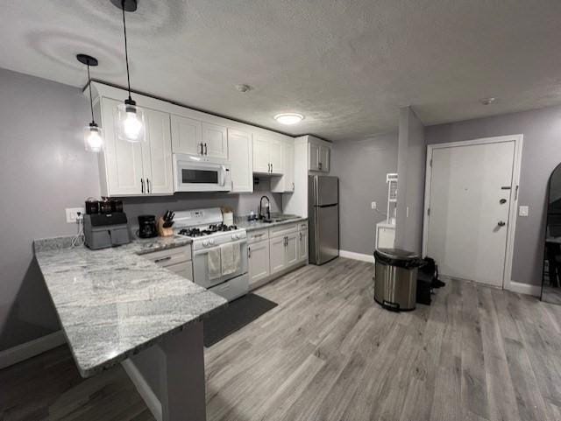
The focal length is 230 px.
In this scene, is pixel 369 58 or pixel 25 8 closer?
pixel 25 8

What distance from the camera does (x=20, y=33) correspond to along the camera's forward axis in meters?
1.43

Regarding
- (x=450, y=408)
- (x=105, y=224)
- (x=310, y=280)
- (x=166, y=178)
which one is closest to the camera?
(x=450, y=408)

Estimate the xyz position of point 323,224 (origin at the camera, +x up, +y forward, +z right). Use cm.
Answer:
(-26, 421, 78)

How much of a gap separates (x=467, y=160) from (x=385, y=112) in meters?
1.53

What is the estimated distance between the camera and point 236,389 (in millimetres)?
1656

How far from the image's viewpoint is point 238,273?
2.97 m

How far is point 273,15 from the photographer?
1306mm

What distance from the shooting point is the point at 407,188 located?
2848 mm

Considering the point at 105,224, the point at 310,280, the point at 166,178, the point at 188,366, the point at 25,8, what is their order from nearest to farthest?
the point at 188,366 < the point at 25,8 < the point at 105,224 < the point at 166,178 < the point at 310,280

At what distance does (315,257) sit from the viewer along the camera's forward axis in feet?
13.7

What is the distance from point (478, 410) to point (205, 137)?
3.38 metres

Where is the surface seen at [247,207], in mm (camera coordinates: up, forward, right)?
(44, 3871, -554)

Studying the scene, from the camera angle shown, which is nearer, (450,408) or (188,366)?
(188,366)

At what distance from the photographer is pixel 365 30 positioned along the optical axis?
1419 millimetres

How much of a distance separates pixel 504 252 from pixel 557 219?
25.9 inches

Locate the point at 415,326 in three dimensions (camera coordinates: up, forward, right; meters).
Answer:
(-1.19, 2.35, 1.39)

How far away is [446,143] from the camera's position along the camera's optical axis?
3467mm

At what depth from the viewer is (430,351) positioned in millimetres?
2008

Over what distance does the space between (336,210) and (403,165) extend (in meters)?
1.96

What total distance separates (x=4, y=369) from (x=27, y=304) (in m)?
0.50

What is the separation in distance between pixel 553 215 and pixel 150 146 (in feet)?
15.6

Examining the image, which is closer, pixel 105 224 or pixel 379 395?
pixel 379 395
